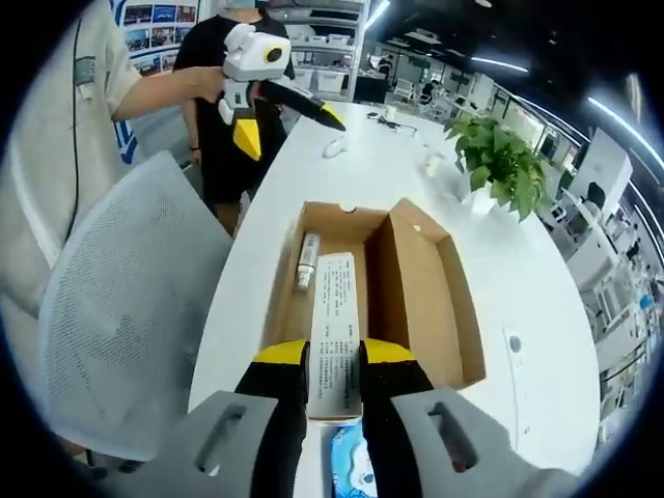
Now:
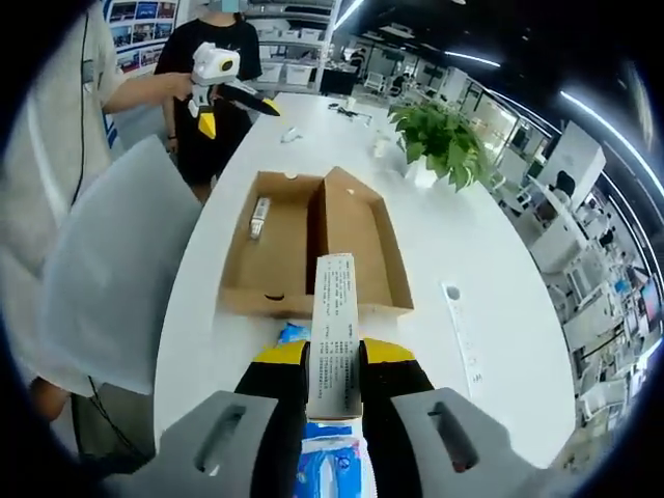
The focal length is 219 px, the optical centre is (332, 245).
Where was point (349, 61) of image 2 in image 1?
[377, 68]
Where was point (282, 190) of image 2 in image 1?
[335, 226]
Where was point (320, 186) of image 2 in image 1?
[383, 222]
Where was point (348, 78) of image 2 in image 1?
[381, 85]
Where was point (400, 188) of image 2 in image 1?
[459, 216]
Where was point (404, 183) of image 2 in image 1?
[461, 209]
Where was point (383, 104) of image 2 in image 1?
[415, 113]
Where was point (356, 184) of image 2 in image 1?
[423, 218]
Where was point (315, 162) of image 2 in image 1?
[364, 183]
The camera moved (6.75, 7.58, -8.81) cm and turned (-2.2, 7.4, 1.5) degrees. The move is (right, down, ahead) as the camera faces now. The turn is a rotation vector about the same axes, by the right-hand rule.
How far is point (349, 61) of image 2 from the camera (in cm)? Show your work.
Same point in image 1: (377, 68)
Lens distortion: too large to triangulate
Estimated depth ≈ 460.0 cm
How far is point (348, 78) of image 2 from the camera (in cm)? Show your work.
Same point in image 1: (381, 85)
Lens distortion: too large to triangulate
Estimated depth ≈ 207.6 cm
